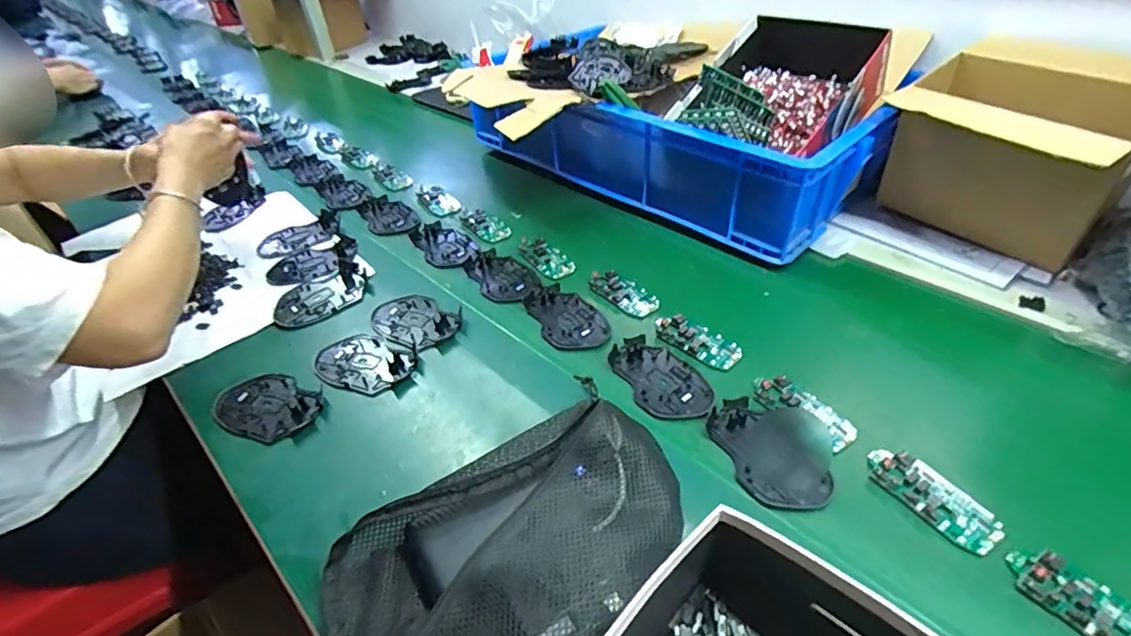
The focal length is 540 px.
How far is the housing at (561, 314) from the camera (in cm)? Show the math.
Edge pixels: (537, 288), (596, 348)
Actual size ≈ 9.9 cm
Apparent size = sqrt((596 - 537)^2 + (348 - 288)^2) = 84 px
Depth = focal length * actual size / apparent size = 540 * 9.9 / 84 = 63.6 cm
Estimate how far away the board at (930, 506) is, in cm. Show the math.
Edge pixels: (871, 451), (995, 546)
Actual size ≈ 12.6 cm
Apparent size = sqrt((995 - 871)^2 + (546 - 451)^2) = 156 px
Depth = focal length * actual size / apparent size = 540 * 12.6 / 156 = 43.6 cm
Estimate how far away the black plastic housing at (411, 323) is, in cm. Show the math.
Edge pixels: (375, 308), (454, 335)
Actual size ≈ 9.9 cm
Apparent size = sqrt((454 - 375)^2 + (335 - 308)^2) = 83 px
Depth = focal length * actual size / apparent size = 540 * 9.9 / 83 = 64.4 cm
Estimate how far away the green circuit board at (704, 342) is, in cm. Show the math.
Edge pixels: (656, 319), (737, 363)
Actual size ≈ 10.0 cm
Apparent size = sqrt((737 - 656)^2 + (363 - 319)^2) = 92 px
Depth = focal length * actual size / apparent size = 540 * 10.0 / 92 = 58.7 cm
